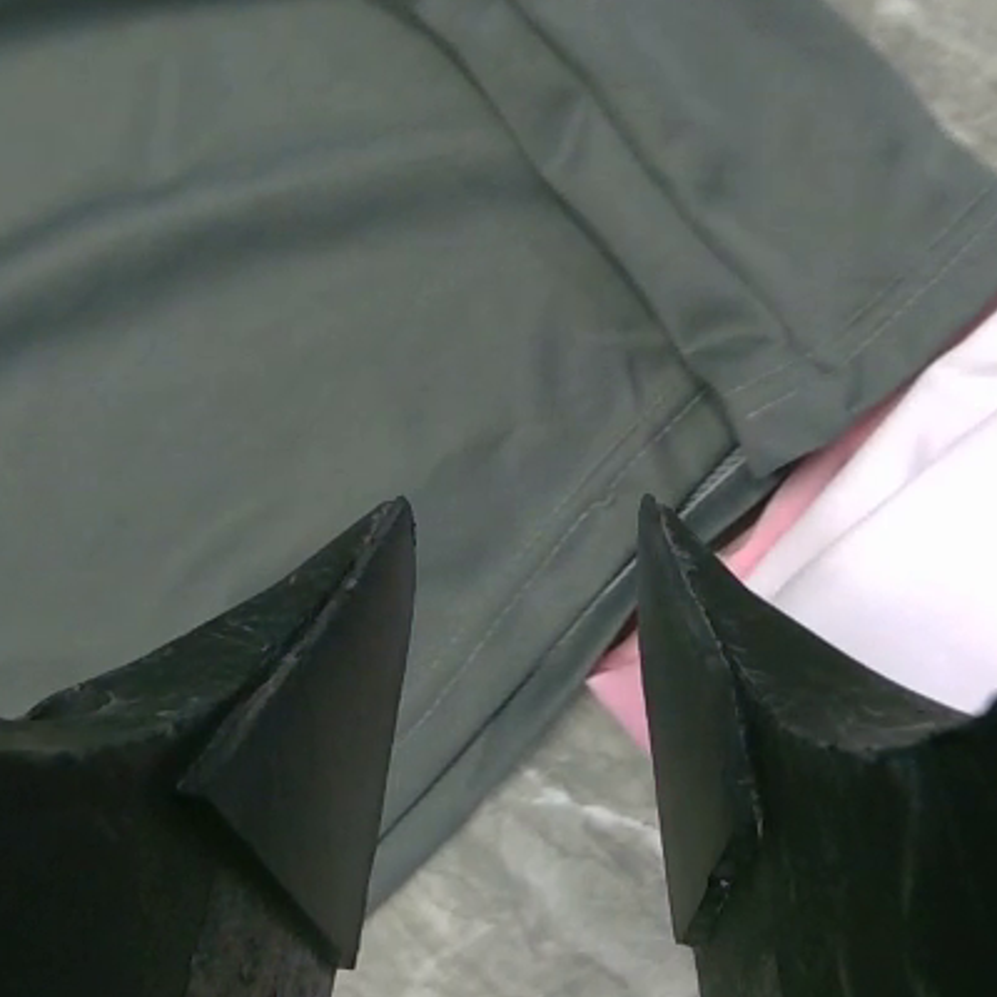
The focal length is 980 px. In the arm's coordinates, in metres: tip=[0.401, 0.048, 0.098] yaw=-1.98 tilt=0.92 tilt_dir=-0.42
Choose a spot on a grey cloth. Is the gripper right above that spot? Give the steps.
Grey cloth: at (228, 180)
Where the gripper would land: (533, 499)
Offset right in the image ≈ -0.073 m
Offset up in the image ≈ 0.077 m
Image right, in the arm's axes = (cos(yaw), sin(yaw)) = (cos(-1.98), sin(-1.98)) = (-0.398, -0.917)
Image up, in the arm's axes = (-sin(yaw), cos(yaw)) = (0.917, -0.398)
Move = offset right × image right + offset up × image up = -0.073 × (-0.398, -0.917) + 0.077 × (0.917, -0.398) = (0.100, 0.036) m
Goal = tip + move = (0.401, 0.048) + (0.100, 0.036) = (0.501, 0.084) m
Distance to move = √(0.100² + 0.036²) = 0.106 m
Lined up (within 0.02 m)? 0.106 ≥ 0.02, so no
